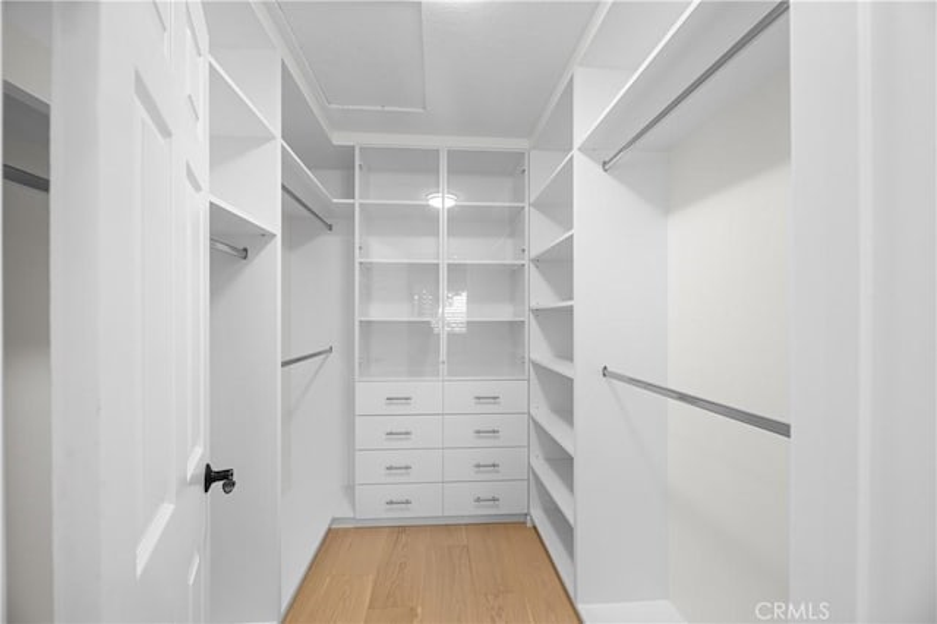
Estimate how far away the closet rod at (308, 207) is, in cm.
256.1
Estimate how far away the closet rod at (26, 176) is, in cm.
68.6
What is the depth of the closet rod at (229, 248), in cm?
154.7
